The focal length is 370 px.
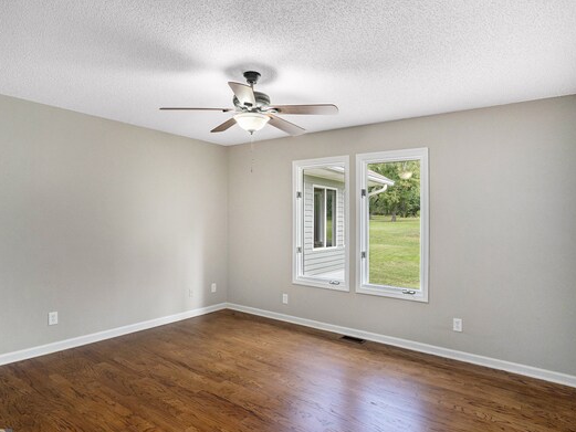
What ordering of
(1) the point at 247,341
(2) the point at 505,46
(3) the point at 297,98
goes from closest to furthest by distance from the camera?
(2) the point at 505,46
(3) the point at 297,98
(1) the point at 247,341

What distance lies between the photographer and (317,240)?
17.7ft

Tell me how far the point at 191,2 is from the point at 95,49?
98cm

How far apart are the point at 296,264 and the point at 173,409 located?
8.63 feet

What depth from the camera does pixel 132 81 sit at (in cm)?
313

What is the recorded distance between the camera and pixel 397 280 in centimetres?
428

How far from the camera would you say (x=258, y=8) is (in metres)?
2.03

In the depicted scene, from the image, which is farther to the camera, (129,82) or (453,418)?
(129,82)

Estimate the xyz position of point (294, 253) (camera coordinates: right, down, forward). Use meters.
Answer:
(0.10, 0.52, 5.11)

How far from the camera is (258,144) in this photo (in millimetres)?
5531

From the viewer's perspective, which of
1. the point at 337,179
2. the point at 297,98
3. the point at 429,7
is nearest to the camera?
the point at 429,7

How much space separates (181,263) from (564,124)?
15.4 ft

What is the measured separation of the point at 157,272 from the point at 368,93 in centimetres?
348

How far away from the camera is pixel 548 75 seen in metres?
2.81

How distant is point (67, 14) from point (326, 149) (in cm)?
321

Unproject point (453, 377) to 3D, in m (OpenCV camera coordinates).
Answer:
(1.51, 1.46, 3.31)

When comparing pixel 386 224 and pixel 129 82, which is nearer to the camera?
pixel 129 82

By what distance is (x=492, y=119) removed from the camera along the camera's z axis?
3.58 m

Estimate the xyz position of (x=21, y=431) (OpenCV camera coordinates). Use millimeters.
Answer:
(-1767, 1432, 2489)

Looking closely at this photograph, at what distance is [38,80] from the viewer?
3.16 meters

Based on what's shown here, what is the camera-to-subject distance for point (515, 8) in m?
1.97

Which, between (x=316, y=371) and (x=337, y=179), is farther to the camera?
(x=337, y=179)

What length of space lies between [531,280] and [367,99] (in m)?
2.27
